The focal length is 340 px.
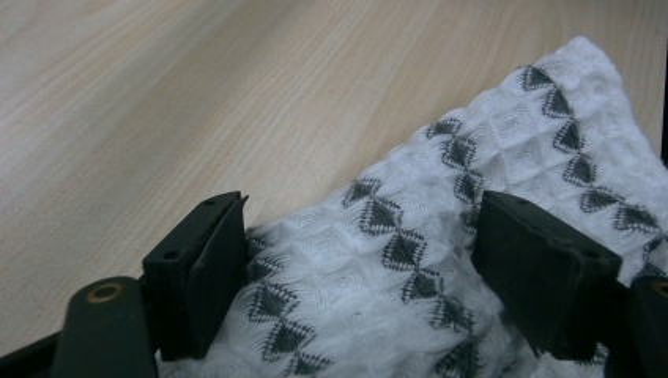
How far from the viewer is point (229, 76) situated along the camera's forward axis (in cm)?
13.5

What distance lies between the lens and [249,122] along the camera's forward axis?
0.125m

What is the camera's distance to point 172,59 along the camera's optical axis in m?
0.138

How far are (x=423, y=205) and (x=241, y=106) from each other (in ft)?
0.272

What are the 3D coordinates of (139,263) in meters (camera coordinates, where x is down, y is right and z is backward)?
(0.022, -0.056, -0.099)

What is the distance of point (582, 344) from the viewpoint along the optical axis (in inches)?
2.41

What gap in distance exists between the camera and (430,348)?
0.218 ft

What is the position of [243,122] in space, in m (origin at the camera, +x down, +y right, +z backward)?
(-0.024, -0.033, -0.125)

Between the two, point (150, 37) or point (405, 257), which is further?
point (150, 37)

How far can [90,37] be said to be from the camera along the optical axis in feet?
0.459

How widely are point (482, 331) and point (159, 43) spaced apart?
0.155 metres

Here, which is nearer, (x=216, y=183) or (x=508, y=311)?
(x=508, y=311)

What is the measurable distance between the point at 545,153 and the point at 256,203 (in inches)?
3.33

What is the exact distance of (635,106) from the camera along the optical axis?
145mm

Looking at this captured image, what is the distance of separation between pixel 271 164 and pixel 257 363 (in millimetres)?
67

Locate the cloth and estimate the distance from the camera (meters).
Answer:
(410,268), 0.072 meters

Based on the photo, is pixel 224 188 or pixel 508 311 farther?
pixel 224 188

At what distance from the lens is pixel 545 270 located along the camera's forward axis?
65 millimetres
